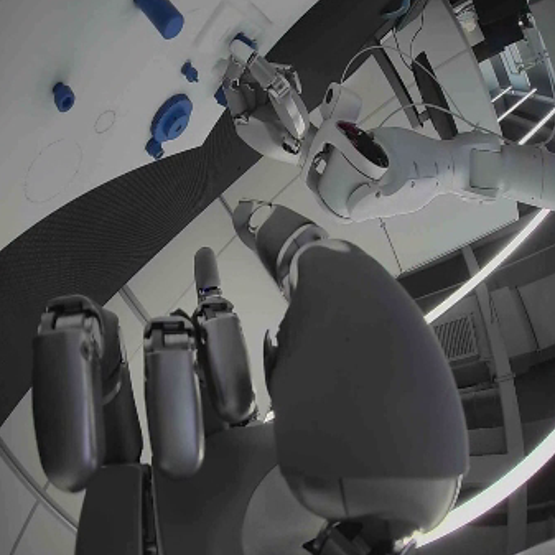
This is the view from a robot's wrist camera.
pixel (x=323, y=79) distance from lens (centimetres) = 71.6
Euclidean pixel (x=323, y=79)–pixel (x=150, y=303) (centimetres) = 129.4
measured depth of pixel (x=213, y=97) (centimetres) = 30.5
